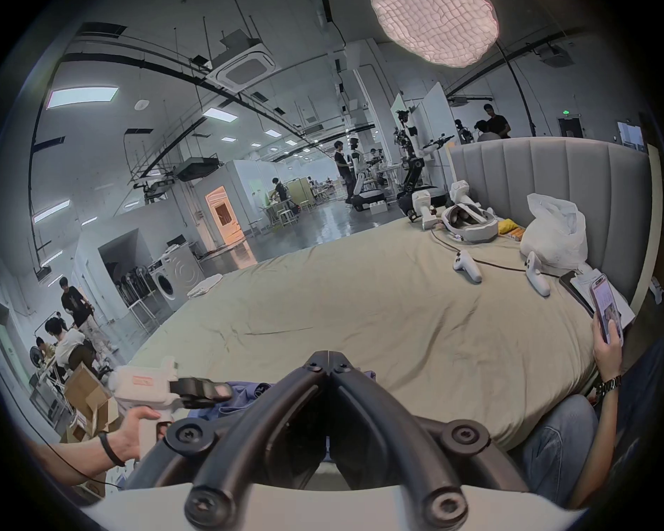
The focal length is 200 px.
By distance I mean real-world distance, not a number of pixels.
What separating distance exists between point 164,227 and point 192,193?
5.740 ft

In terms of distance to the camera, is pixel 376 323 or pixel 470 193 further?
pixel 470 193

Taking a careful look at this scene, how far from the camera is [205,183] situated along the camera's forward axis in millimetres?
6378

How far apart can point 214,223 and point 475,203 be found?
8141mm

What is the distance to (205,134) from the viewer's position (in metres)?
5.517

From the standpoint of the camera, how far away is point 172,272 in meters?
2.160

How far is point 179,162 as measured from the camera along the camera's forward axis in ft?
17.913

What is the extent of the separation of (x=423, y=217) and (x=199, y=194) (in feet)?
27.877

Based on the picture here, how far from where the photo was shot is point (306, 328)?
0.539m

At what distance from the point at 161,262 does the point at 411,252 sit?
9.396 feet

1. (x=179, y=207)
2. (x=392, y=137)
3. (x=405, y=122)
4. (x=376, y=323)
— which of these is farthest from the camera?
(x=179, y=207)

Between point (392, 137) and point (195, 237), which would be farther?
point (195, 237)

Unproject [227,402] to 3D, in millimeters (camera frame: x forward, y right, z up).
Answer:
(278, -191, -253)

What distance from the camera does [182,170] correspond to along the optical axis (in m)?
4.976

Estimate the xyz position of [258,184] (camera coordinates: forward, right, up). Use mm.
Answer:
(6945, -2793, 3092)

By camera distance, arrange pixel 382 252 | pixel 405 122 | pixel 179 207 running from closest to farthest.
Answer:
1. pixel 382 252
2. pixel 405 122
3. pixel 179 207

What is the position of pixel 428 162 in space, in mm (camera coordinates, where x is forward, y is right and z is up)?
(3462, 1999, 2114)

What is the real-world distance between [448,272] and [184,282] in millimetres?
3034

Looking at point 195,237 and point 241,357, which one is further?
point 195,237

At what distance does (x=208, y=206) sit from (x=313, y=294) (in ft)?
26.174

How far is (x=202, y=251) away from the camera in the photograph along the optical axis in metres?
6.725

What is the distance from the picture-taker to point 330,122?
6.453 meters

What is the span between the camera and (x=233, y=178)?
6.254 m
